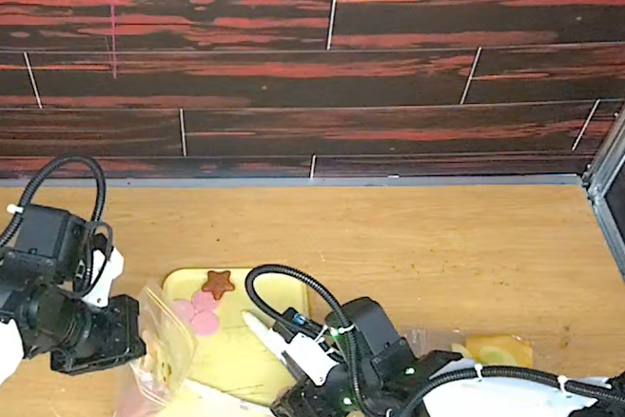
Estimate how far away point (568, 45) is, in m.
1.03
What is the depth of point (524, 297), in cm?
106.5
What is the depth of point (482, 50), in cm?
103.1
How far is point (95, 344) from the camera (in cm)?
69.8
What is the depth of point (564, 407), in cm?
53.3
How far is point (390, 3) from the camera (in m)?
0.96
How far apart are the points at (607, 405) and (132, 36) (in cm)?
76.1
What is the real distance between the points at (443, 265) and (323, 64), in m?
0.37
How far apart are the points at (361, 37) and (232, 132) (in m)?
0.26
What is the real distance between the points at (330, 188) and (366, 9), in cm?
34.7
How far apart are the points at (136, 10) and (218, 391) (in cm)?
53.8
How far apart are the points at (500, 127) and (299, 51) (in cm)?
38.1
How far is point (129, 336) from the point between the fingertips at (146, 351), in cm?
11.0
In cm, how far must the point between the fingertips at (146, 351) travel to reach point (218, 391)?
16.5
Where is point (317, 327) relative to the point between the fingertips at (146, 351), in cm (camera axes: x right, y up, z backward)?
19.9, 2.8, -0.7
